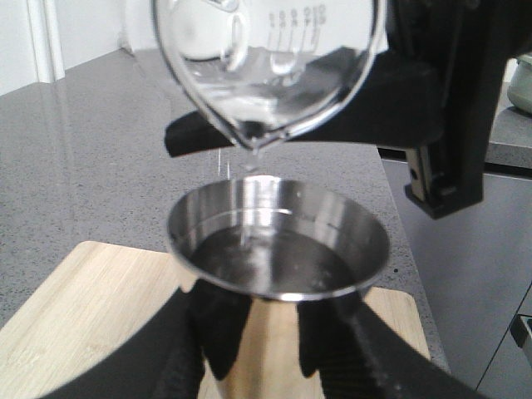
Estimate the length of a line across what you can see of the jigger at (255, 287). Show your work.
Real span ≈ 3.6 cm
Edges: (180, 287), (366, 287)
Span in pixels = 366 - 180 = 186 px
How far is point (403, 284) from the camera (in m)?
0.37
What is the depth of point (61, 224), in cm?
38.8
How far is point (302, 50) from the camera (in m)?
0.08
